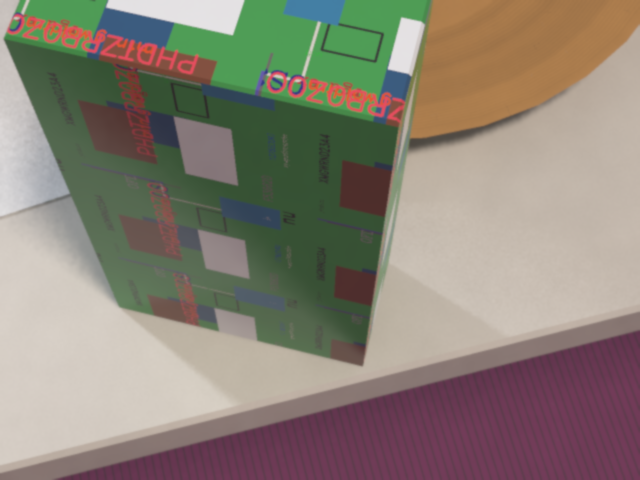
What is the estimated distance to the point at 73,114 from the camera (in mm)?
273

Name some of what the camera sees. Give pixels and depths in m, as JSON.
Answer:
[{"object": "box", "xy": [233, 153], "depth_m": 0.270}]

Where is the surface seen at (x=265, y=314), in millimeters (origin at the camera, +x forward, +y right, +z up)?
(369, -17, -24)

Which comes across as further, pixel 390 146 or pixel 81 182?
pixel 81 182

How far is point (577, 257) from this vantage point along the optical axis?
41.1 centimetres

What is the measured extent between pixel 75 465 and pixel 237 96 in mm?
196

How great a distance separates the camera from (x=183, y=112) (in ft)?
0.85

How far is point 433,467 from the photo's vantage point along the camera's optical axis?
120.6cm

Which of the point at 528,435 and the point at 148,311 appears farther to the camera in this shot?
the point at 528,435

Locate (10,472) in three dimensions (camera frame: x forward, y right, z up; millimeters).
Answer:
(382, -102, -77)

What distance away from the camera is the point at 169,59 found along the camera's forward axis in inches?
9.65

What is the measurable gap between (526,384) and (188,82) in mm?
1046

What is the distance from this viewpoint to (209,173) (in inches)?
11.16

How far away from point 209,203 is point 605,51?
0.19 meters

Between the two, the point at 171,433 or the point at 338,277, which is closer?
the point at 338,277

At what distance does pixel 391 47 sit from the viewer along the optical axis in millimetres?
247

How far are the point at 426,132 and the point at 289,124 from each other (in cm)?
16.0

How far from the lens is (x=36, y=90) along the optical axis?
266mm
